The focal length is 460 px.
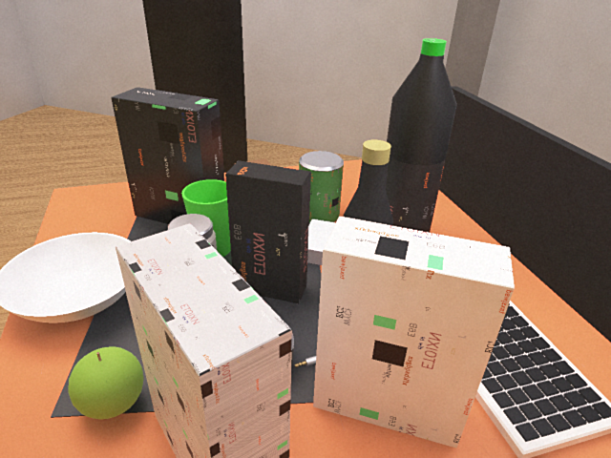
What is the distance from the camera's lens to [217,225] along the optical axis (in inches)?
25.92

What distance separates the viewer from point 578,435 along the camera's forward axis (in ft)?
1.474

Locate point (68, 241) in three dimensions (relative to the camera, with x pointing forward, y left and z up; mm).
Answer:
(652, 339, -18)

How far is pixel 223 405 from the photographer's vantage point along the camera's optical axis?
0.277 metres

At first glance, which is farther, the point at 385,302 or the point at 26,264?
the point at 26,264

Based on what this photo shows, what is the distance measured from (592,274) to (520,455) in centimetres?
38.9

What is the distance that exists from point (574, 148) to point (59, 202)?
0.880 metres

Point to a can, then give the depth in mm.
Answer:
(324, 184), 737 mm

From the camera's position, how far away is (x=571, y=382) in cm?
50.0

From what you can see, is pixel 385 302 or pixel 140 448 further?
pixel 140 448

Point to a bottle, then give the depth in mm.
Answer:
(419, 138), 617 mm

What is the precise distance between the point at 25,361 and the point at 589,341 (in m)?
0.682

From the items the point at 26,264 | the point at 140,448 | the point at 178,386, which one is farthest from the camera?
the point at 26,264

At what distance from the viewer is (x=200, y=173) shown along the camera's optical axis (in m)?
0.692

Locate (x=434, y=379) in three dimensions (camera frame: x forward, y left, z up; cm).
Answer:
(40.8, -11.6, -13.5)

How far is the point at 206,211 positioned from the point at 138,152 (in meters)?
0.174

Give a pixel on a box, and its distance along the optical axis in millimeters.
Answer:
(208, 349), 267 millimeters

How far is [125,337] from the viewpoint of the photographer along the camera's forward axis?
0.556 meters

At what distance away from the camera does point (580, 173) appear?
2.307ft

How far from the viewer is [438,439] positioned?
1.469 feet
